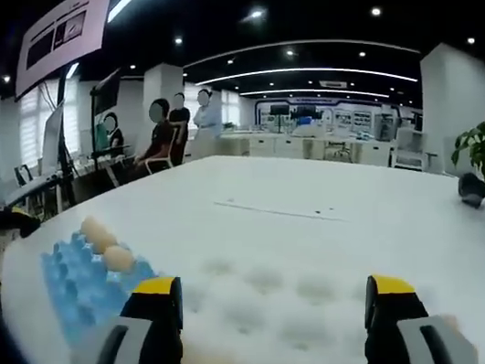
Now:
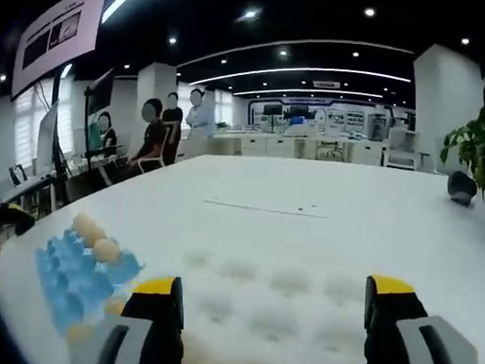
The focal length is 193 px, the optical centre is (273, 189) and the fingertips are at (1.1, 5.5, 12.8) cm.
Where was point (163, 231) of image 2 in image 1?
[175, 236]
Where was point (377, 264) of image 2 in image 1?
[388, 267]
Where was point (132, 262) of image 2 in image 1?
[147, 270]
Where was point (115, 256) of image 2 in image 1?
[129, 265]
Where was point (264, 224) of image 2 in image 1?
[277, 227]
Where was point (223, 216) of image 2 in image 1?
[235, 219]
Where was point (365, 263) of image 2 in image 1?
[375, 265]
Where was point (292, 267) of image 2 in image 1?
[303, 270]
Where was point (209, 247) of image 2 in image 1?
[222, 252]
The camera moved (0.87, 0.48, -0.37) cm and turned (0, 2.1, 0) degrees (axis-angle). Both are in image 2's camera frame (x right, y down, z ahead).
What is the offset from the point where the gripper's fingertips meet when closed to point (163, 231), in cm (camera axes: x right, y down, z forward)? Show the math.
Same point in image 1: (175, 236)
Lens distortion: too large to triangulate
Estimated depth ≈ 29.3 cm
Right of the camera ≈ -19.4 cm
Down from the camera ≈ 7.5 cm
From the fingertips = (right, down, depth) - fingertips = (-19.4, 7.5, 29.3) - (1.1, 5.5, 12.8) = (-20.5, 2.0, 16.5) cm
Between the fingers? no
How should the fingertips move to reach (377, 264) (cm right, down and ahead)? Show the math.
Same point in image 1: (388, 267)
Lens distortion: too large to triangulate
Estimated depth ≈ 21.8 cm
Right of the camera ≈ 14.0 cm
Down from the camera ≈ 10.2 cm
From the fingertips = (right, down, depth) - fingertips = (14.0, 10.2, 21.8) - (1.1, 5.5, 12.8) = (12.9, 4.7, 9.0) cm
Between the fingers? no
